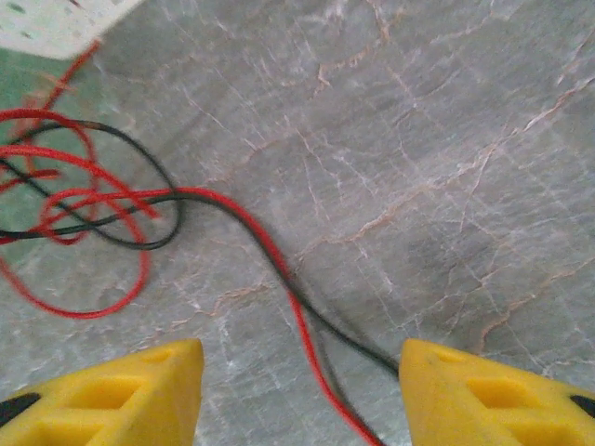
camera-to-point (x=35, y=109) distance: 227 mm
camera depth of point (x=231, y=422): 158 mm
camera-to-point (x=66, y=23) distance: 182 mm
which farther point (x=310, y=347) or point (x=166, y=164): point (x=166, y=164)
